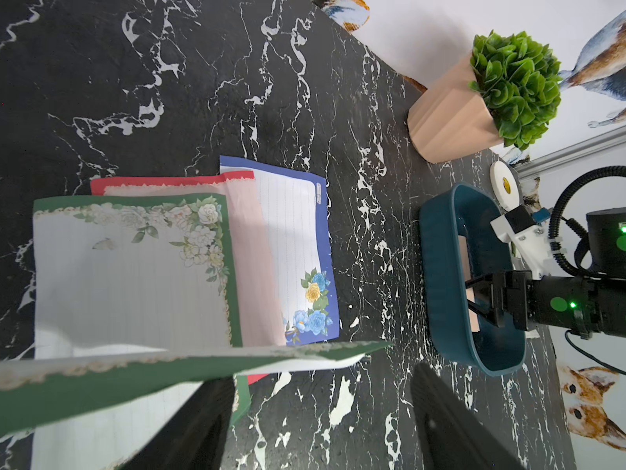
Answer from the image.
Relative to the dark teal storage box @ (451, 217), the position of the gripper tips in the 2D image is lower.
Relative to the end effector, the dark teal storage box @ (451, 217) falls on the right.
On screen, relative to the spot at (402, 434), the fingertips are higher.
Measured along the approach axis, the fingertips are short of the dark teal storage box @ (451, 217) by 25.2 centimeters.
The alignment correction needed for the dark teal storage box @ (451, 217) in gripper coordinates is 16.7 centimeters right and 5.5 centimeters down.
